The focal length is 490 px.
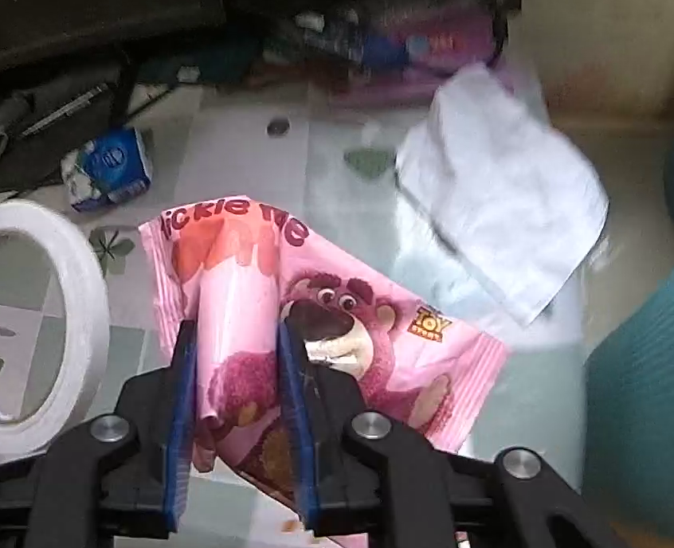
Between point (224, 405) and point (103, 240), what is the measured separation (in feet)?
1.015

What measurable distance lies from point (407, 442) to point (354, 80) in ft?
1.133

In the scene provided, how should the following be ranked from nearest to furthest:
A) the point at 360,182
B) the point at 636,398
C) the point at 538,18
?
1. the point at 636,398
2. the point at 360,182
3. the point at 538,18

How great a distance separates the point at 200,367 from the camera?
0.362 ft

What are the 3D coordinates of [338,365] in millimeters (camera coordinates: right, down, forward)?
(1, 24, 130)

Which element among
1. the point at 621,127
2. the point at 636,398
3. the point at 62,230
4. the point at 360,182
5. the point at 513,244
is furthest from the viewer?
the point at 621,127

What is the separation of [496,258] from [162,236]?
0.248 m

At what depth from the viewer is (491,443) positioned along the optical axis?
28.1cm

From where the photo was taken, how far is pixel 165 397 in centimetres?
8.7

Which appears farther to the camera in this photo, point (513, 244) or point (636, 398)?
point (513, 244)

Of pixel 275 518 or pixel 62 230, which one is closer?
pixel 62 230

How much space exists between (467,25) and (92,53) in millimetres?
379

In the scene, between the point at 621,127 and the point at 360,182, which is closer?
the point at 360,182

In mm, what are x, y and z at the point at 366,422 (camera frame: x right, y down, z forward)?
(6, 25, 82)

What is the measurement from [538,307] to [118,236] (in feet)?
1.044

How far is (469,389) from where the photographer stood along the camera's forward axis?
0.455 feet

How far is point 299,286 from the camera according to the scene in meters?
0.134

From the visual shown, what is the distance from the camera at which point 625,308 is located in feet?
1.405

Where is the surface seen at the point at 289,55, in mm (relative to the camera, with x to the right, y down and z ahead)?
(-36, -188, 394)

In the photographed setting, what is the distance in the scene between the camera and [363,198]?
1.155 ft

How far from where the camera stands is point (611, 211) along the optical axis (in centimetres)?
46.4

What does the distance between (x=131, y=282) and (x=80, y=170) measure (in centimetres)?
11.1

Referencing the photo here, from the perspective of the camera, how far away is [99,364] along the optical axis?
0.495 ft
